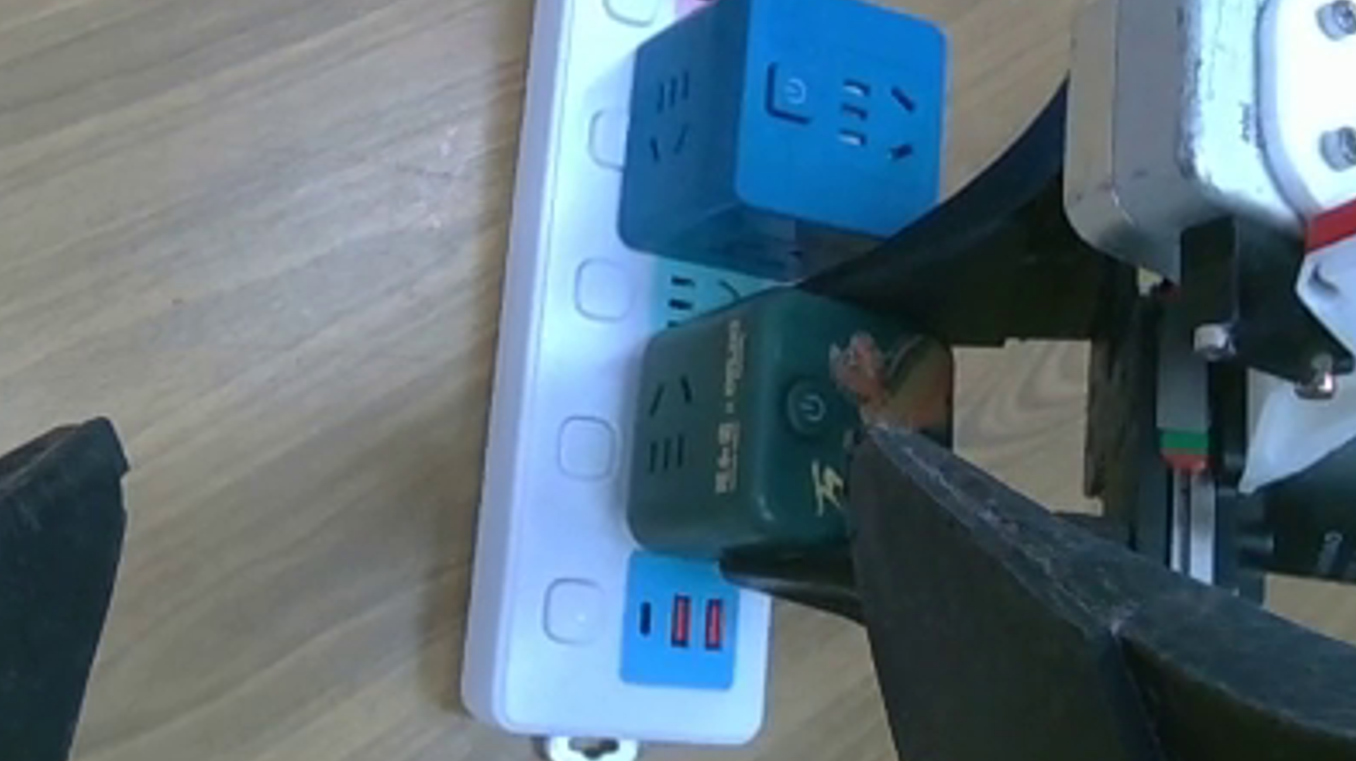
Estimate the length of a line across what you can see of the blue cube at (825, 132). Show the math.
Physical size ≈ 8.0 cm
Edges: (629, 112), (941, 144)
Size in pixels = √((941 - 629)² + (144 - 112)²) = 314 px
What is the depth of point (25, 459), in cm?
13.1
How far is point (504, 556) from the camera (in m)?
0.342
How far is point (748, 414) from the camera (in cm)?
29.2
